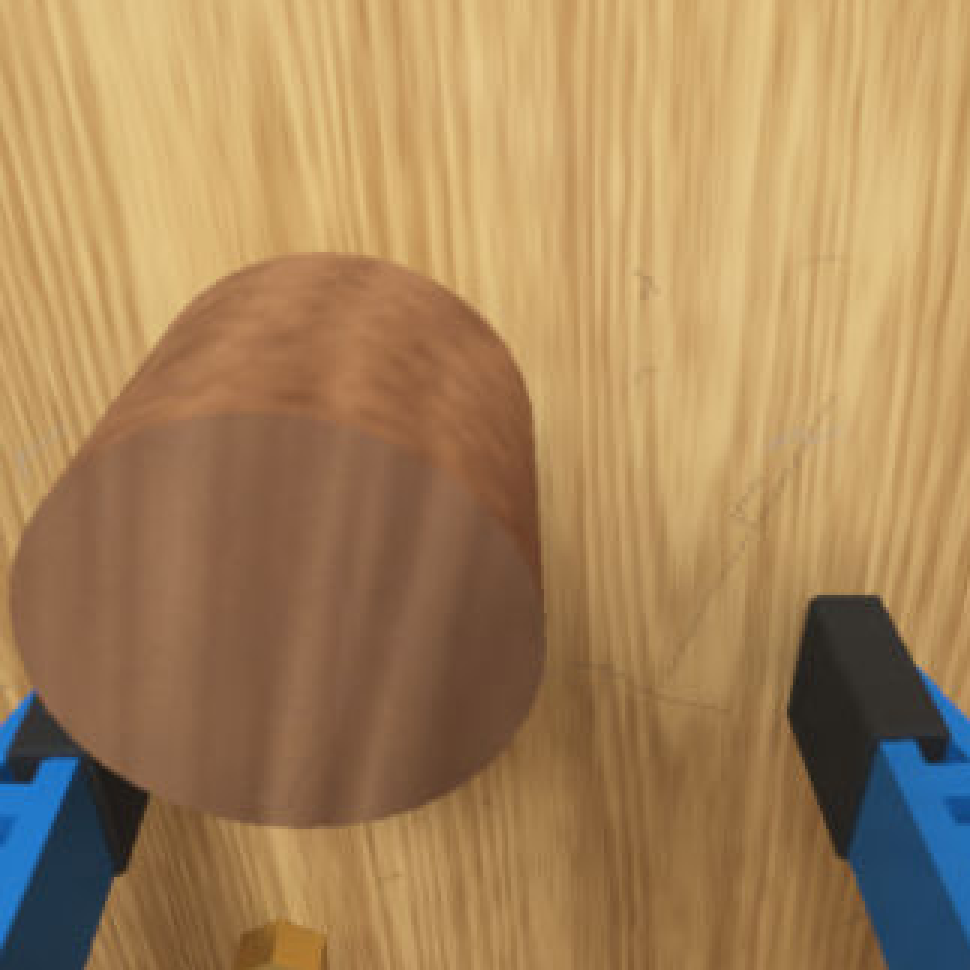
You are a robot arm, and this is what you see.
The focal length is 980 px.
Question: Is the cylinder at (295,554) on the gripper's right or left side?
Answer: Left

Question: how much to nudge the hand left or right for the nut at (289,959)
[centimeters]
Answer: Left 2.8 centimeters

